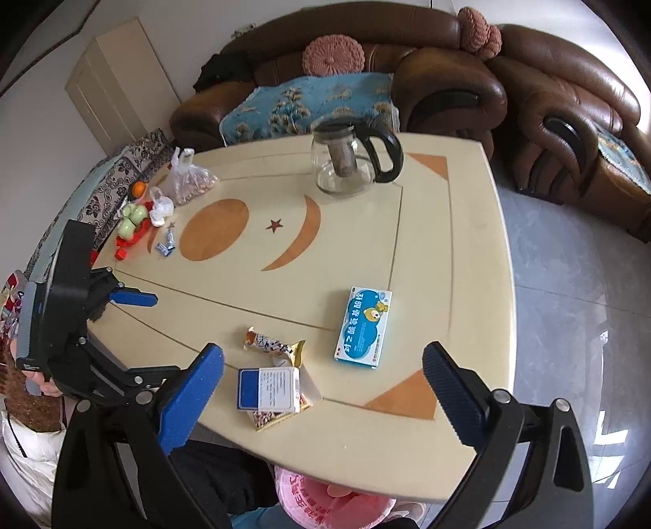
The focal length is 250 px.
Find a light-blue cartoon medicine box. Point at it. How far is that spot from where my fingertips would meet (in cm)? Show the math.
Where the fingertips would meet: pixel (324, 343), depth ≈ 12.9 cm
Light-blue cartoon medicine box: pixel (363, 327), depth ≈ 33.2 cm
Forward = object depth − fingertip depth = 33.2 − 12.9 = 20.3 cm
Right of the fingertips ≈ 5.5 cm
Down from the fingertips ≈ 3.5 cm
Straight-line distance = √(forward² + right² + down²) = √(20.3² + 5.5² + 3.5²) = 21.3 cm
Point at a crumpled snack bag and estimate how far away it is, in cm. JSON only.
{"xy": [276, 416], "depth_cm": 29.3}
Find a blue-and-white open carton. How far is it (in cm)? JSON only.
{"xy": [268, 388], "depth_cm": 29.7}
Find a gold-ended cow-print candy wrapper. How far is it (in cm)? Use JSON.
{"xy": [274, 345], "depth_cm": 33.7}
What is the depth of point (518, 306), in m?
0.707
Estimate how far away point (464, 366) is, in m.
0.288
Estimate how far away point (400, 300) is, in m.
0.362
